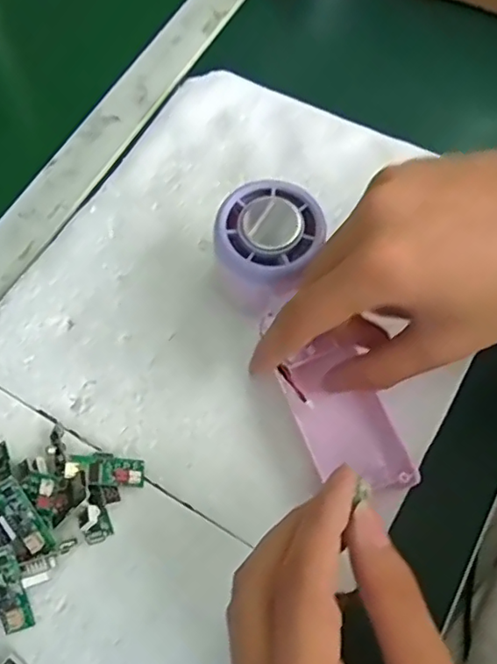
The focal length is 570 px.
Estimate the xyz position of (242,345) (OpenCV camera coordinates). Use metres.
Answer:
(-0.004, 0.008, 0.317)

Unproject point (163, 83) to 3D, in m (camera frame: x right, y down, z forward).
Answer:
(-0.065, -0.183, 0.432)

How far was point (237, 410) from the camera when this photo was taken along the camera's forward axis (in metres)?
0.301

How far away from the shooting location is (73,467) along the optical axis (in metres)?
0.267

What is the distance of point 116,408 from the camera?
1.001 ft

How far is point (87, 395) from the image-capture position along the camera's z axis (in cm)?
30.9

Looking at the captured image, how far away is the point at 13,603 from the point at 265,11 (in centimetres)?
47.4

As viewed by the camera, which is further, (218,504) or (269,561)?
(218,504)

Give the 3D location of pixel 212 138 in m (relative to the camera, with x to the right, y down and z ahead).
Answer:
(-0.026, -0.130, 0.396)

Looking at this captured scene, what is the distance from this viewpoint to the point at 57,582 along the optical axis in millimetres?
262

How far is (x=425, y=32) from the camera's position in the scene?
1.580 ft

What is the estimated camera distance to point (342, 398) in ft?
0.941

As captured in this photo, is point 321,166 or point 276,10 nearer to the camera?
point 321,166

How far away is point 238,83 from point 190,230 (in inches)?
4.95

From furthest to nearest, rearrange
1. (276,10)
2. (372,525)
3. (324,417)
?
1. (276,10)
2. (324,417)
3. (372,525)

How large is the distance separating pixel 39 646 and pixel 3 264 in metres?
0.227

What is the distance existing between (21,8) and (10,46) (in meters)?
0.053

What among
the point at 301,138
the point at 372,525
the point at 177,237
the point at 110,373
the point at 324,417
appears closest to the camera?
the point at 372,525

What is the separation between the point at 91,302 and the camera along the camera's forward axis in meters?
0.335

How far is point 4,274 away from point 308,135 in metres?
0.219

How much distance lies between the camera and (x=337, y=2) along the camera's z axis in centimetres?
48.5

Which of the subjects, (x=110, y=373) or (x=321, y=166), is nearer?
(x=110, y=373)

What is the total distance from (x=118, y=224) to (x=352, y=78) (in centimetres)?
26.7
